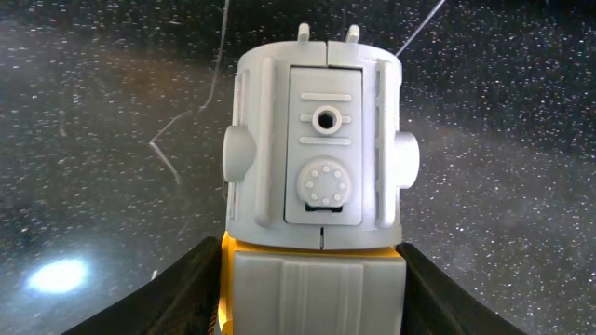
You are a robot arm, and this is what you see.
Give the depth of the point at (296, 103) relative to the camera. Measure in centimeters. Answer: 8
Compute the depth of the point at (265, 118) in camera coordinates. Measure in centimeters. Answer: 8
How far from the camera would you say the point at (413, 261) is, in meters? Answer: 0.08
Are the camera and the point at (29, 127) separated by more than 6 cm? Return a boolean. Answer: true
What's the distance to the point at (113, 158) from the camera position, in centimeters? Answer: 14
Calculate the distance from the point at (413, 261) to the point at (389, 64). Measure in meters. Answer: 0.05
